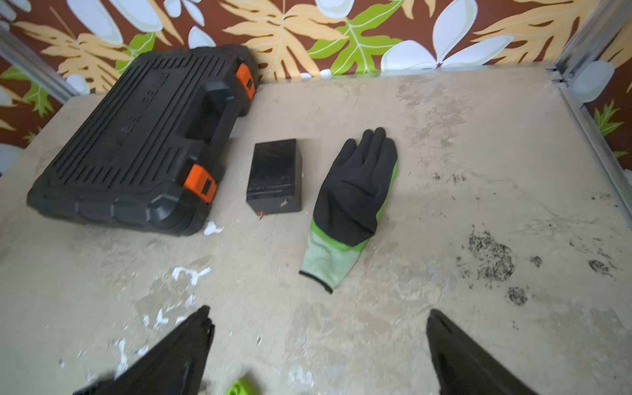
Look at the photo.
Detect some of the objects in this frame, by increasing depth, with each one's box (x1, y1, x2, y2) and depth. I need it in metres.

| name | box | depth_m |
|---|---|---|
| black and green glove | [300, 127, 398, 293] | 0.304 |
| black rectangular box | [247, 139, 302, 216] | 0.309 |
| black plastic tool case | [27, 46, 257, 235] | 0.333 |
| bright green object | [308, 0, 404, 75] | 0.453 |
| bright green object | [115, 32, 156, 73] | 0.499 |

